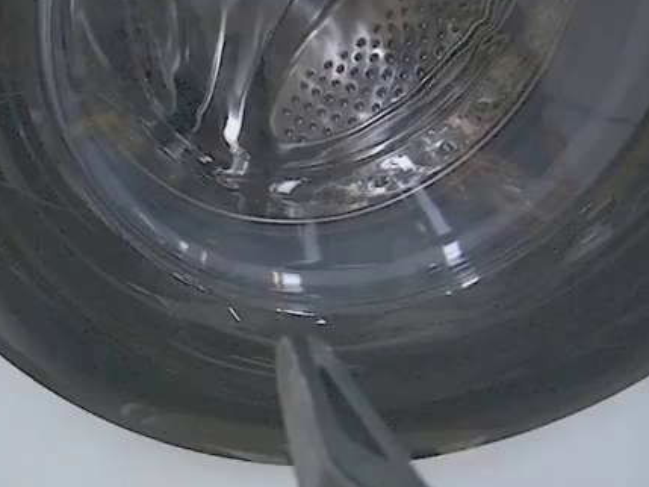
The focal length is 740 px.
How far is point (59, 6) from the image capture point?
36.1 cm

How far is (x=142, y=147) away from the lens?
1.368ft

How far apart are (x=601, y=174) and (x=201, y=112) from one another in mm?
219

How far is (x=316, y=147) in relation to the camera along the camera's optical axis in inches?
17.89

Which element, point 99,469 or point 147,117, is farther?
point 99,469

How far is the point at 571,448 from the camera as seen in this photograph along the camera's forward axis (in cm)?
53.9

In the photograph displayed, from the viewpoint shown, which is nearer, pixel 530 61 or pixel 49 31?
pixel 49 31

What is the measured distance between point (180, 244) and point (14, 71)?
0.140 m

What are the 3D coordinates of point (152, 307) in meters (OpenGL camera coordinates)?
(-0.099, -0.037, -0.419)

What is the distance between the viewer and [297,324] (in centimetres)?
44.5

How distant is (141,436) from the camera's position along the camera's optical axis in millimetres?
482

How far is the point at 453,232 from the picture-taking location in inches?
18.41

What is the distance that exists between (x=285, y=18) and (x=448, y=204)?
0.145 m

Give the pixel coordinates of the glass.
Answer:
(380,62)

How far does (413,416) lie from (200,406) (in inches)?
4.94

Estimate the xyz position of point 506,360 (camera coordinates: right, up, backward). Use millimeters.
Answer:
(99, -67, -447)

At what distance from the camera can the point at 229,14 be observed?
0.405 meters
